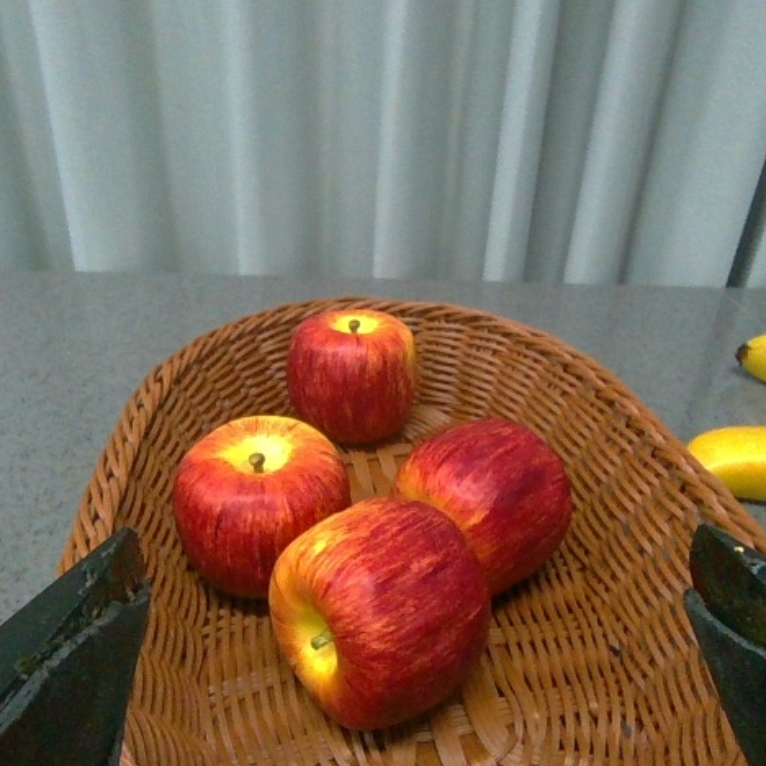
> Calculate the tool-frame translation, excluding approach, that aligns the gripper with the brown wicker basket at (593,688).
[A] 3.2 inches left and 5.5 inches up [B] 3.2 inches right and 5.5 inches up [C] 3.2 inches right and 5.5 inches down [D] 3.2 inches left and 5.5 inches down
C
> State the distance between the gripper fingertips and the plain red apple at (382,606).
[A] 3.9 inches [B] 11.1 inches [C] 2.3 inches [D] 6.6 inches
A
> how far do I still have to push forward to be even with the brown wicker basket
[A] 7.6 inches [B] 2.9 inches [C] 12.4 inches [D] 4.7 inches
B
